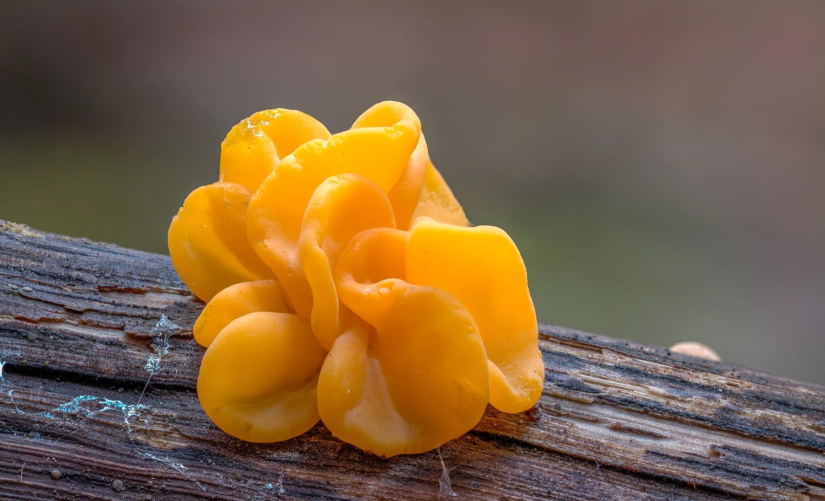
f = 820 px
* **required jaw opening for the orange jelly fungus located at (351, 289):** 0.024 m.
